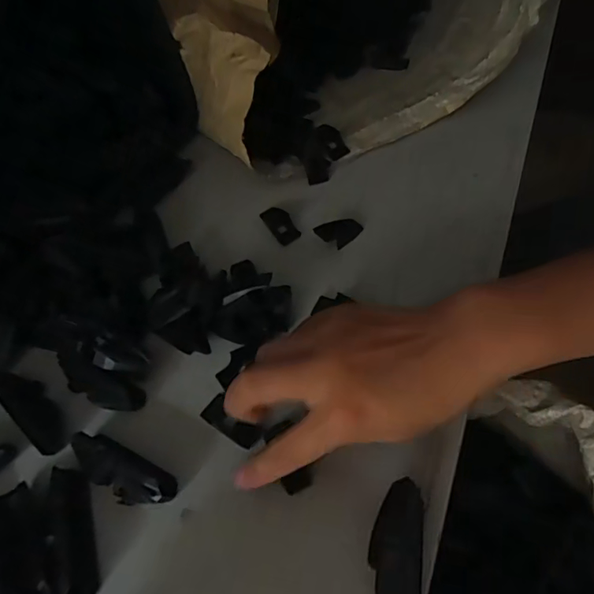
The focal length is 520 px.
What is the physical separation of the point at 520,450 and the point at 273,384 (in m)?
0.23

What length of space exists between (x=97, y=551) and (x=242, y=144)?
29.4 cm

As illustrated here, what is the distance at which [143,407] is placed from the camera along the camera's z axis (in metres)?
0.36

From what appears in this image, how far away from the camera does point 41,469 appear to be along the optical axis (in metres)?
0.34

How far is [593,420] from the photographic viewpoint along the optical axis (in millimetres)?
332

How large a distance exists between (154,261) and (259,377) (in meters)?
0.19

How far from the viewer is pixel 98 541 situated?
1.031ft

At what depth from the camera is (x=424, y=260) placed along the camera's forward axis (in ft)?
1.28

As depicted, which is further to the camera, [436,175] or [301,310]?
[436,175]

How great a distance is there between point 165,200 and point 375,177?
0.19 metres

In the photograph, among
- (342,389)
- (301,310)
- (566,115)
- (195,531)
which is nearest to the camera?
(342,389)

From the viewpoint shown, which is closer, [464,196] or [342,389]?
[342,389]

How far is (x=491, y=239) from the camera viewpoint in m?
0.39

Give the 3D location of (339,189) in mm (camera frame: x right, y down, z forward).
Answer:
(38, -95, 438)

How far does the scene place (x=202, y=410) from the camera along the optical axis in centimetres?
34.6

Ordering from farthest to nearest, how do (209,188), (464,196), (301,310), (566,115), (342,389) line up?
(566,115) > (209,188) > (464,196) > (301,310) > (342,389)

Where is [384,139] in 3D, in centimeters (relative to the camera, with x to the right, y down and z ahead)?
(8.3, -15.0, 46.8)

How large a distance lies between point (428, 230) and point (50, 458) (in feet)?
1.00

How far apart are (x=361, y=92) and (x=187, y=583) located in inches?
17.27

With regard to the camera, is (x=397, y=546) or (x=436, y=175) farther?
(x=436, y=175)

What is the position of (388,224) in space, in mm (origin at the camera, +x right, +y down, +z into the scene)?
(76, -61, 413)

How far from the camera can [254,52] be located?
1.357 feet

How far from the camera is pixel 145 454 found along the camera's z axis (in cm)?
34.0
